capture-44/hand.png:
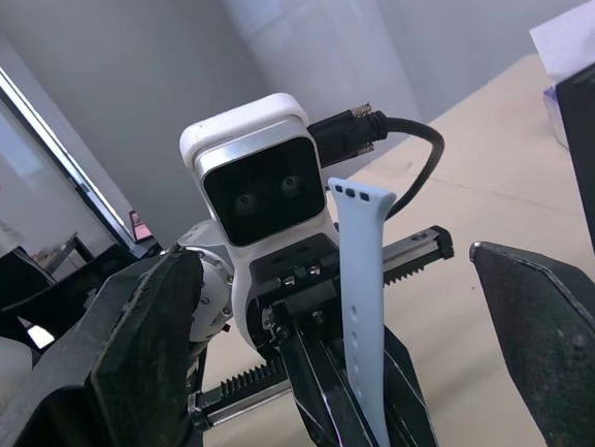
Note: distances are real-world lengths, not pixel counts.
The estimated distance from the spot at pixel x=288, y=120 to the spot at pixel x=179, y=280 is 0.077 m.
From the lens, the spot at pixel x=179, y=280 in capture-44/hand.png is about 0.087 m away.
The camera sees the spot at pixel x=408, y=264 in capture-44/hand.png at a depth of 0.162 m.
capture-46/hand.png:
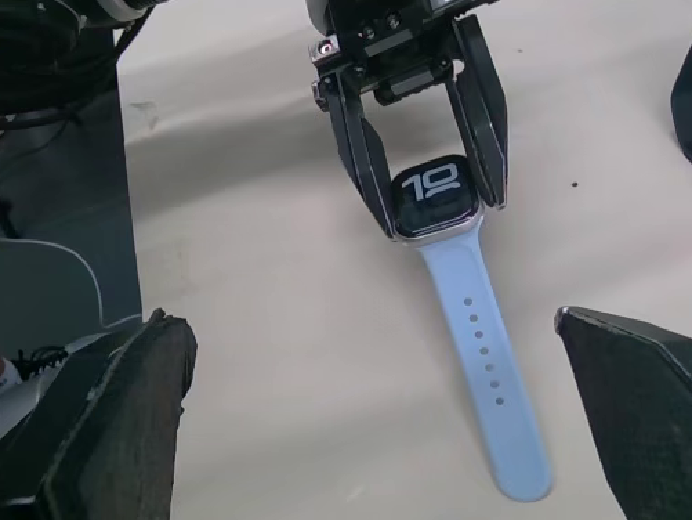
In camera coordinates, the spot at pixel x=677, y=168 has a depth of 0.304 m.
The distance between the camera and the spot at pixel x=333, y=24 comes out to 0.224 m.
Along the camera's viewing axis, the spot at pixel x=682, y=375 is 0.070 m out.
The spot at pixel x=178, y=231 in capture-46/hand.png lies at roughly 0.321 m from the camera.
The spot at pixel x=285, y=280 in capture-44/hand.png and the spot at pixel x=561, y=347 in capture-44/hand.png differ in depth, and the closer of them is the spot at pixel x=561, y=347 in capture-44/hand.png.
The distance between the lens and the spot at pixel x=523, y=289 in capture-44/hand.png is 0.079 m.
